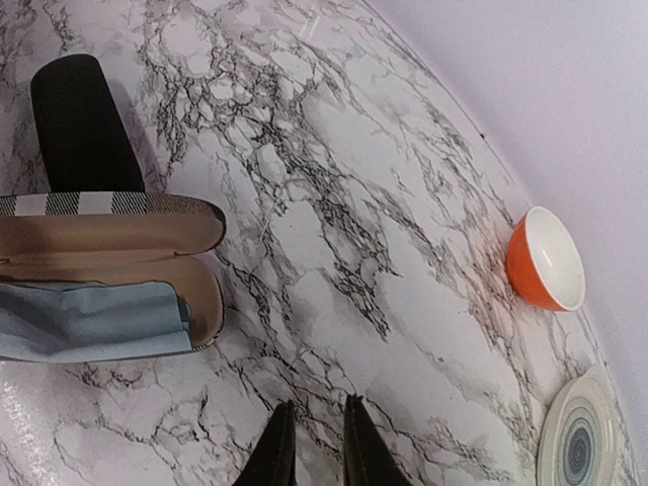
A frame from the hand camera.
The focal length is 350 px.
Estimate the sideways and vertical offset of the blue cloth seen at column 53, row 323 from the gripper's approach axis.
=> Move the gripper 15.1 cm to the left and 2.4 cm down.
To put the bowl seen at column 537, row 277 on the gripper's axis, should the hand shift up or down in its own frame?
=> In gripper coordinates, the vertical direction toward the bowl seen at column 537, row 277 is down.
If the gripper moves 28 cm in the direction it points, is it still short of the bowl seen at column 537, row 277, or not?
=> Nope
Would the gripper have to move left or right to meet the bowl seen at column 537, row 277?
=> Pretty sure it's right.
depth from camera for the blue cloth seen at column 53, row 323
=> About 15.7 cm.
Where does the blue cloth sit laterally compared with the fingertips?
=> Approximately 15.1 cm to the left.
